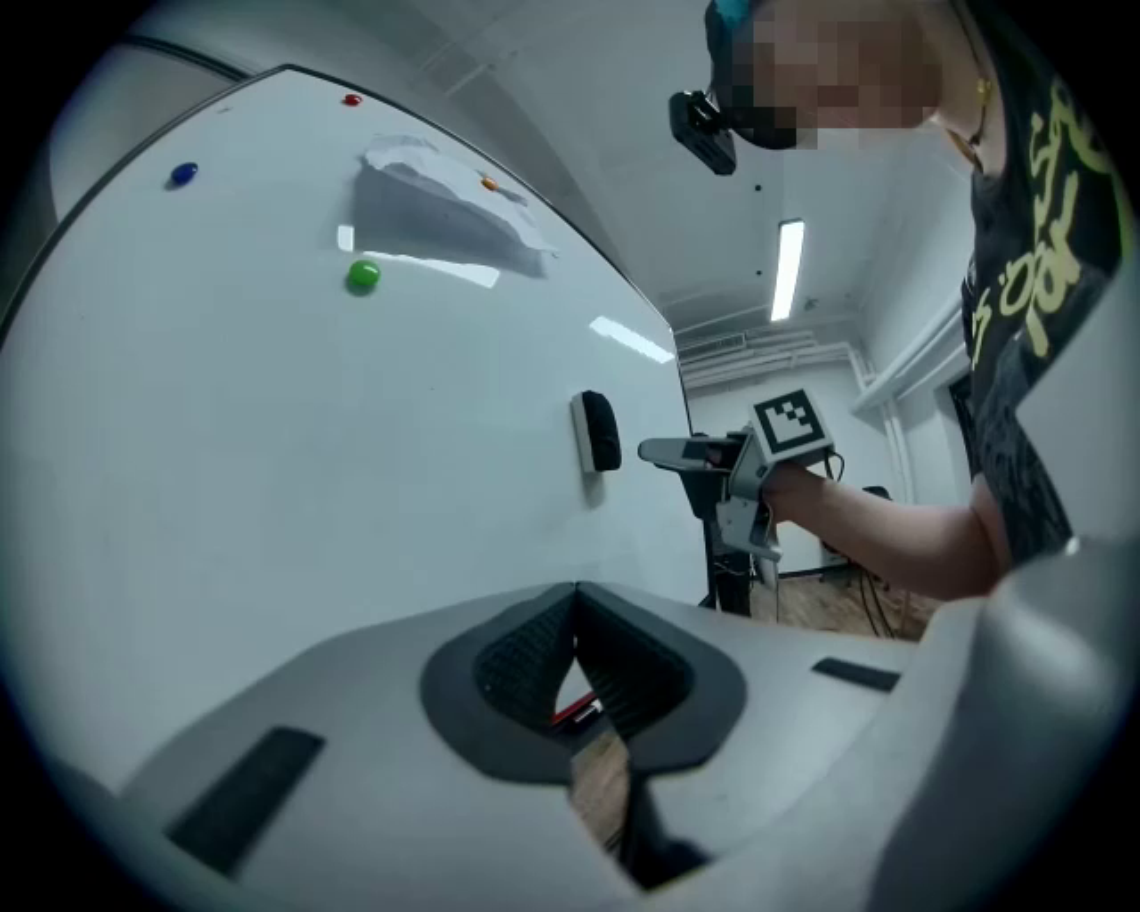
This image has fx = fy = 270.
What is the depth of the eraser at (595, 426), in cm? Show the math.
Actual size ~ 10.9 cm
Edges: (589, 391), (603, 472)
Apparent size = sqrt((603 - 589)**2 + (472 - 391)**2) = 82 px
Distance from the camera = focal length * actual size / apparent size = 270 * 10.9 / 82 = 35.9 cm
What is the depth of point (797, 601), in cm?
187.8
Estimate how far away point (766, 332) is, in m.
2.948
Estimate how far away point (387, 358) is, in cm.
19.7
